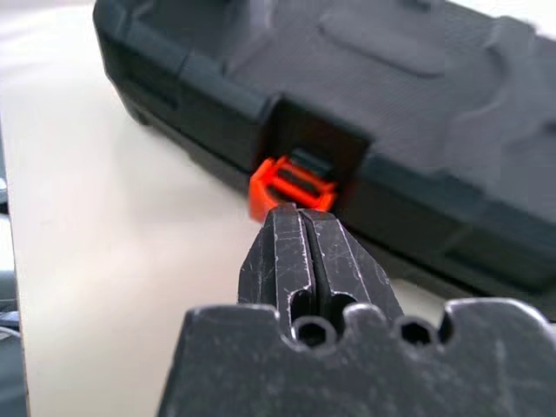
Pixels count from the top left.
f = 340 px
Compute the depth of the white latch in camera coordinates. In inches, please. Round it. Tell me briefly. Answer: There isn't a white latch in this view.
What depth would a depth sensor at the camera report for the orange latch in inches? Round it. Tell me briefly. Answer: Somewhere near 5 inches.
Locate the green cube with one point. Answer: I don't see any green cube in this image.
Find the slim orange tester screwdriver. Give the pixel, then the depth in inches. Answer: There isn't a slim orange tester screwdriver in this view.
